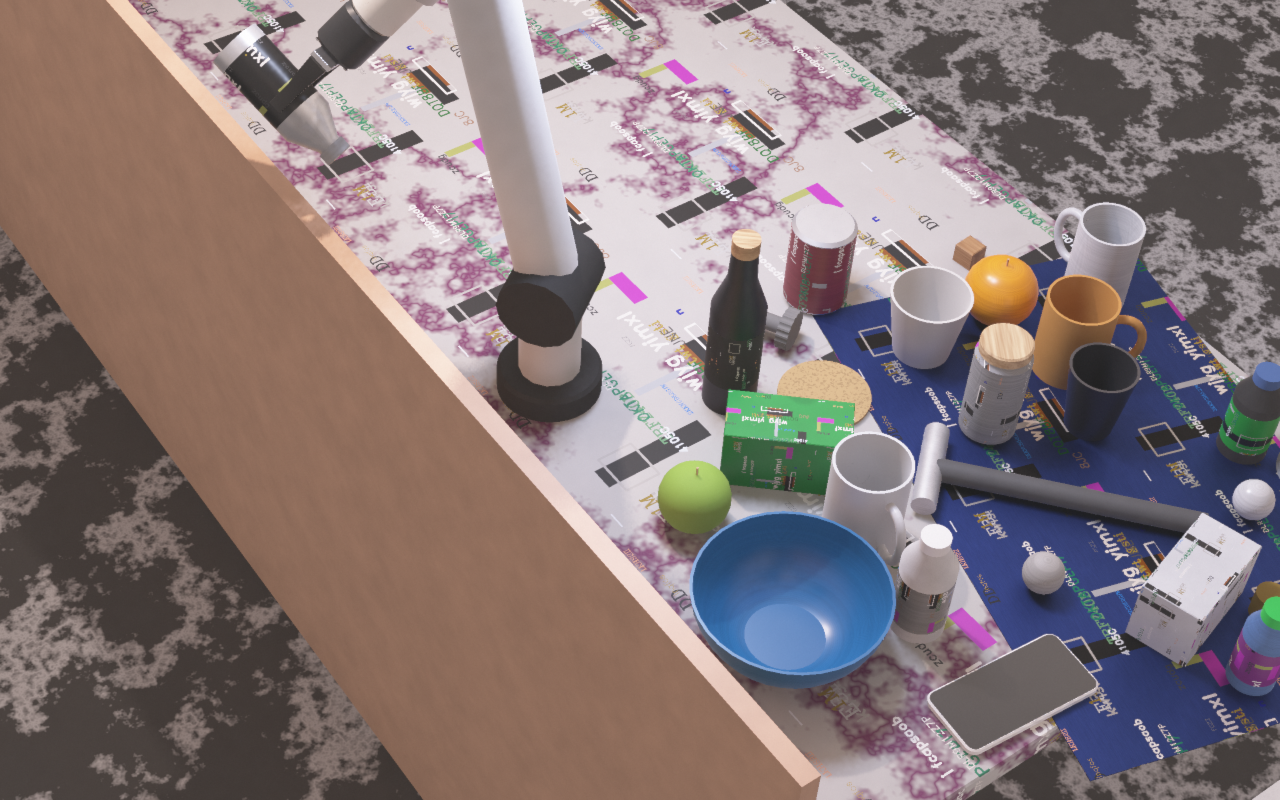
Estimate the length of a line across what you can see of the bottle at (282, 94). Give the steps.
Real span ≈ 15.1 cm
Edge pixels: (232, 41), (339, 155)
Span in the image = √((339 - 232)² + (155 - 41)²) = 156 px
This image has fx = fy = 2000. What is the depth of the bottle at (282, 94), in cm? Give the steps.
Distance = focal length × real span / span in the image = 2000 × 15.1 / 156 = 193.6 cm
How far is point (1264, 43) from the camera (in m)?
3.747
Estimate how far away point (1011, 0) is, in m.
3.805
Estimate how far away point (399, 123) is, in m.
2.491
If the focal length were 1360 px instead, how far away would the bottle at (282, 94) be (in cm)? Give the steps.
Distance = focal length × real span / span in the image = 1360 × 15.1 / 156 = 131.6 cm
